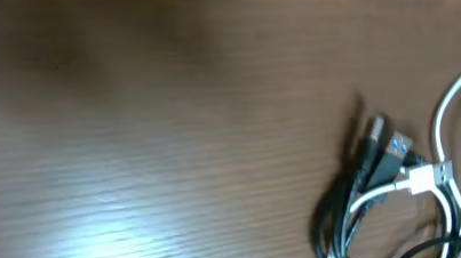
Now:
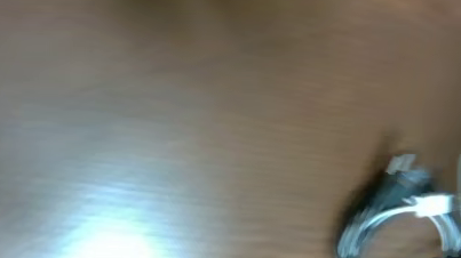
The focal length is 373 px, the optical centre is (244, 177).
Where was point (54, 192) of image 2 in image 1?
out of view
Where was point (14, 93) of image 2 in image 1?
out of view
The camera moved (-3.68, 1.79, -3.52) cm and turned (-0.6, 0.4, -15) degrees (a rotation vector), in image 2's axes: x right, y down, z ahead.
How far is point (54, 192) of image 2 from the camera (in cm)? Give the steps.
Match in image 1: out of view, so can't triangulate
Estimated depth ~ 19.1 cm
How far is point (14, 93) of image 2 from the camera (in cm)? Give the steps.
Match in image 1: out of view, so can't triangulate
Estimated depth ~ 17.1 cm
